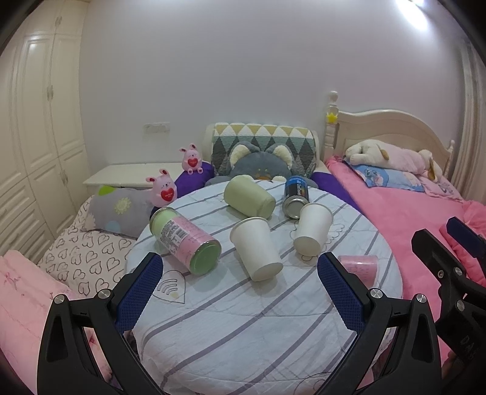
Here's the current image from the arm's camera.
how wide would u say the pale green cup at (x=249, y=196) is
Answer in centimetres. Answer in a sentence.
It's about 7.4cm across.
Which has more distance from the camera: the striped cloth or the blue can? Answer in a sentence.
That would be the blue can.
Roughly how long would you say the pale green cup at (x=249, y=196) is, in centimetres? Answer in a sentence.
I'd guess 12.2cm.
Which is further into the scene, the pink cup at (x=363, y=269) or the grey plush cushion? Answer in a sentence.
The grey plush cushion is deeper.
